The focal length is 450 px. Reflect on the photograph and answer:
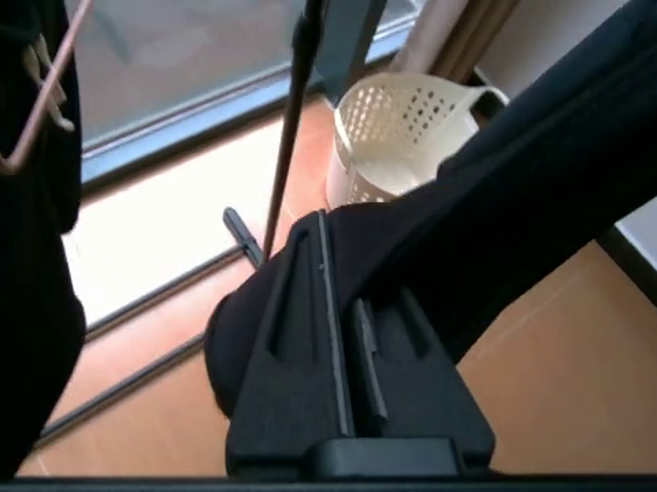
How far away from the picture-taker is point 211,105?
4.652ft

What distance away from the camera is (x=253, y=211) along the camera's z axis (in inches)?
52.70

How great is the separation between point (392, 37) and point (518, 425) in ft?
4.278

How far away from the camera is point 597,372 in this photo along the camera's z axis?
1301 mm

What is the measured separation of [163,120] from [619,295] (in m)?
1.506

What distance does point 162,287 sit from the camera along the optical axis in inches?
45.99

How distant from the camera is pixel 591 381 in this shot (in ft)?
4.208

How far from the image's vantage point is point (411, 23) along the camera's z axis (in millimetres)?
1642

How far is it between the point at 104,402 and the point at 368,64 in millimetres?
1321

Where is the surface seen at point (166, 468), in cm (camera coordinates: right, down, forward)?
(-37.8, 51.7, 101.3)

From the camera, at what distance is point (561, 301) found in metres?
1.388

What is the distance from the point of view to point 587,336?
1346 millimetres

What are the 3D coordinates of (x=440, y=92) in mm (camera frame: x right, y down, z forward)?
(300, -419, 1236)

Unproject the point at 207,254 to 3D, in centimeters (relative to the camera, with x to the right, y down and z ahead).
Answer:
(-34.3, 2.4, 124.5)

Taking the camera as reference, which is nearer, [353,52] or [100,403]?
[100,403]

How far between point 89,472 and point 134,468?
0.099 metres

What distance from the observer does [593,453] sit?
3.914ft

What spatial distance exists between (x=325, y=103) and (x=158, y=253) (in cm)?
78.8

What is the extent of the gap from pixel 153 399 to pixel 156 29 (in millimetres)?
934

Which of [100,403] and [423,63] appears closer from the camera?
[100,403]
